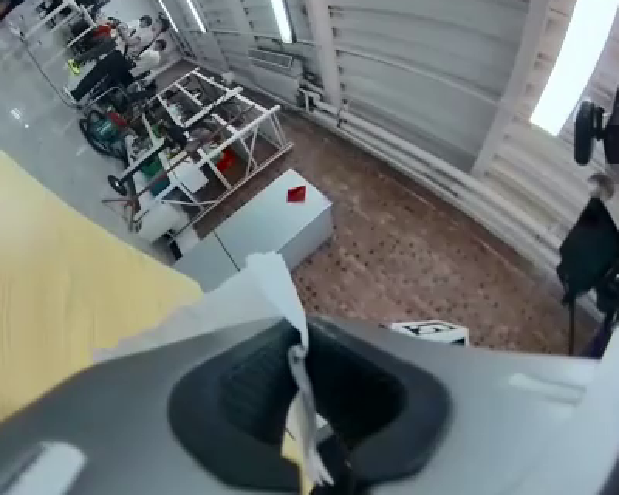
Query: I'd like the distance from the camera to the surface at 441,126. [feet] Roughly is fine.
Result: 6
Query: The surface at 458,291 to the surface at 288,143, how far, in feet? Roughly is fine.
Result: 8
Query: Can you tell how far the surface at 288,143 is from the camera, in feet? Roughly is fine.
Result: 9
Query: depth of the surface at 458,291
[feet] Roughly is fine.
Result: 6
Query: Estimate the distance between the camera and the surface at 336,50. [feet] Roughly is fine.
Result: 7
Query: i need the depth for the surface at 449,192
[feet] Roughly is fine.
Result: 7
